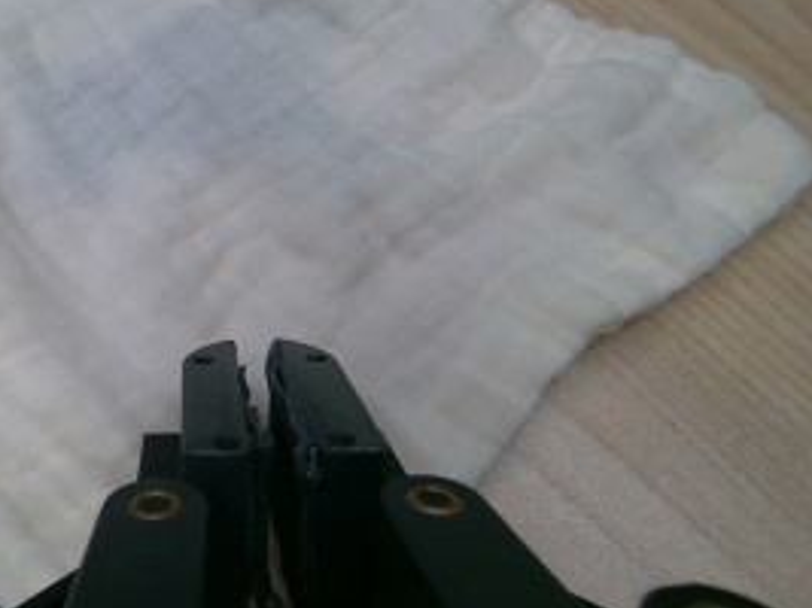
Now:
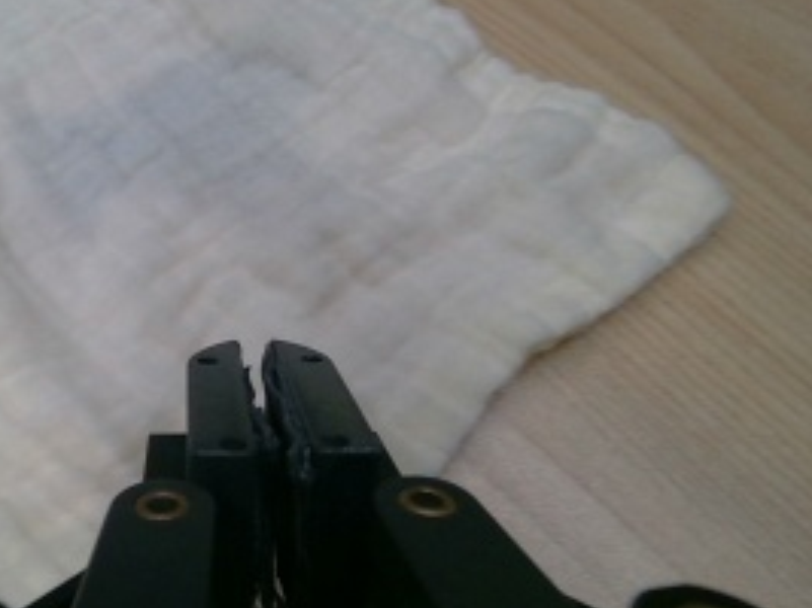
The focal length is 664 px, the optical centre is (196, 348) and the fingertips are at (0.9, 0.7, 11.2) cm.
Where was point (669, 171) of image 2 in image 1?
[752, 130]
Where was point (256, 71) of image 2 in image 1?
[285, 17]
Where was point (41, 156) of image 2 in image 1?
[46, 109]
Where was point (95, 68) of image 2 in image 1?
[107, 12]
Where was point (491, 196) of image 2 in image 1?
[548, 158]
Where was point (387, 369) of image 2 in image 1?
[429, 352]
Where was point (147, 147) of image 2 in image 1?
[164, 101]
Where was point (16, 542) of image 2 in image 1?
[17, 539]
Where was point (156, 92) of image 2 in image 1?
[174, 40]
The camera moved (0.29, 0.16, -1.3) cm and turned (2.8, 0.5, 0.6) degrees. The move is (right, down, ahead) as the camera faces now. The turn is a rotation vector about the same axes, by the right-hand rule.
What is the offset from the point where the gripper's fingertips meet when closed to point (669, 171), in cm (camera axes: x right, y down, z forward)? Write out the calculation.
Same point in image 1: (752, 130)
Lens distortion: small
Without the rotation = (752, 130) rotated by (-2.8, -0.5, -0.6) degrees = (732, 161)
Parallax in x = 732 - 669 = 63 px
Pixels from centre = 732 - 196 = 536 px
Depth = (focal length * move right - pixels from centre * move ahead) / parallax = (664 * 0.29 - 536 * (-1.3)) / 63 = (192.56 - (-696.8)) / 63 = 889.36 / 63 = 14.1 cm
Right of the camera ≈ 10.2 cm
Down from the camera ≈ -3.8 cm
Offset = (right, down, depth) - fingertips = (10.2, -3.8, 14.1) - (0.9, 0.7, 11.2) = (9.3, -4.5, 2.9) cm
If I closed now, would that point be between the fingertips? no
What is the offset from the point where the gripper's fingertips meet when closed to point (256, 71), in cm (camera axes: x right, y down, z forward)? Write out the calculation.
Same point in image 1: (285, 17)
Lens distortion: small
Without the rotation = (285, 17) rotated by (-2.8, -0.5, -0.6) degrees = (274, 56)
Parallax in x = 274 - 256 = 18 px
Pixels from centre = 274 - 196 = 78 px
Depth = (focal length * move right - pixels from centre * move ahead) / parallax = (664 * 0.29 - 78 * (-1.3)) / 18 = (192.56 - (-101.4)) / 18 = 293.96 / 18 = 16.3 cm
Right of the camera = (x - centre x) * depth / focal length = (256 - 196) * 16.3 / 664 = 1.5 cm
Down from the camera = (y - centre y) * depth / focal length = (71 - 348) * 16.3 / 664 = -6.8 cm
Offset = (right, down, depth) - fingertips = (1.5, -6.8, 16.3) - (0.9, 0.7, 11.2) = (0.6, -7.5, 5.1) cm
If I closed now, would that point be between the fingertips? no
